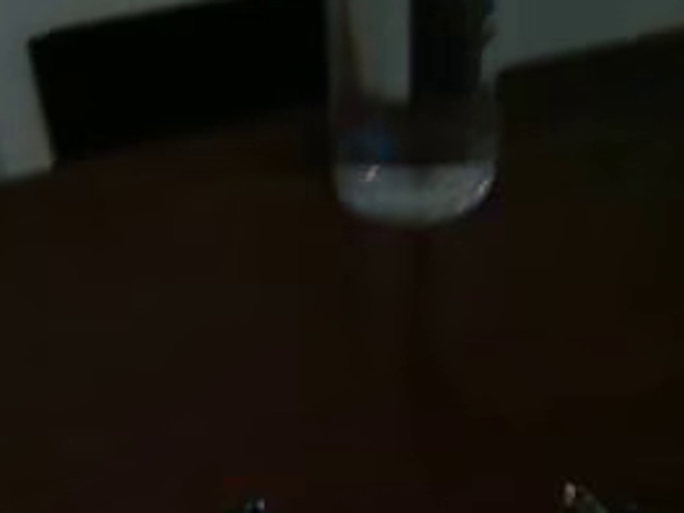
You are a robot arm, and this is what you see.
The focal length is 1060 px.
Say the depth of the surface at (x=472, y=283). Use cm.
43.8 cm
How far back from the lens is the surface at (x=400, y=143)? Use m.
0.464 m
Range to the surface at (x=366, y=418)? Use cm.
37.0 cm
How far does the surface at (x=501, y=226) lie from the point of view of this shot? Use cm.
47.2 cm
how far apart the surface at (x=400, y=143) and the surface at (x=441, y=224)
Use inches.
1.6 in
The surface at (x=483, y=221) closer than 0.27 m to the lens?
No
